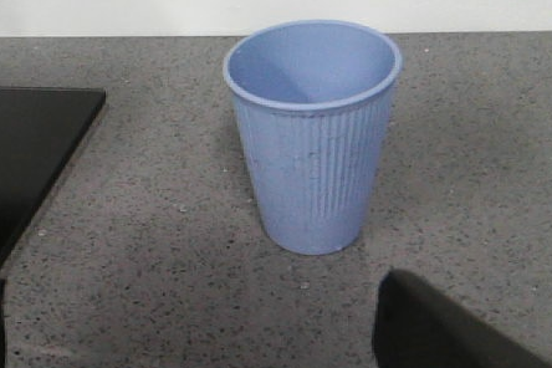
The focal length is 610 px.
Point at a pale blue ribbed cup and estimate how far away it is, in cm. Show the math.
Pixel: (310, 82)
Edges: (271, 237), (323, 20)
Apparent size = sqrt((323 - 271)^2 + (237 - 20)^2) = 223 px
Physical size: about 12.0 cm
Depth = focal length * physical size / apparent size = 610 * 12.0 / 223 = 32.8 cm
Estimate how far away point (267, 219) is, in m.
0.336
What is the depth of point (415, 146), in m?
0.402
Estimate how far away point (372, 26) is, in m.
0.517
